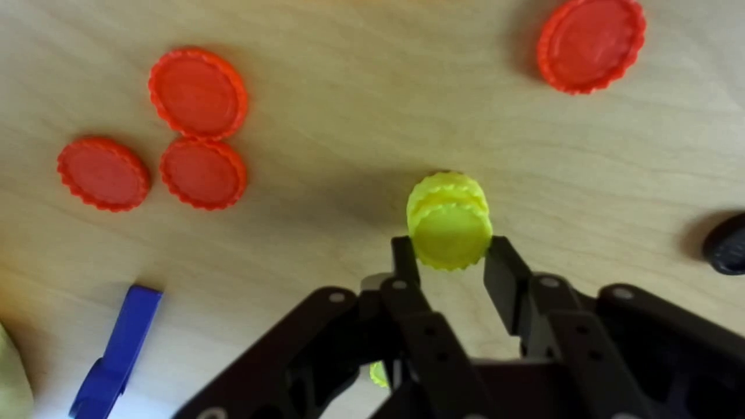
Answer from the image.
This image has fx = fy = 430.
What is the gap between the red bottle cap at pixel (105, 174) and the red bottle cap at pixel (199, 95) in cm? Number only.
2.2
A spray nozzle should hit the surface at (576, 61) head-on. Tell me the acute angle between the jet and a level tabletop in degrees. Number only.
89
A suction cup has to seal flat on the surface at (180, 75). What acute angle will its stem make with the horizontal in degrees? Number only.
89
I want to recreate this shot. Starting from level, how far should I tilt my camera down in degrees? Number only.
53
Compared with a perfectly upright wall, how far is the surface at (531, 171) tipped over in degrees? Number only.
90
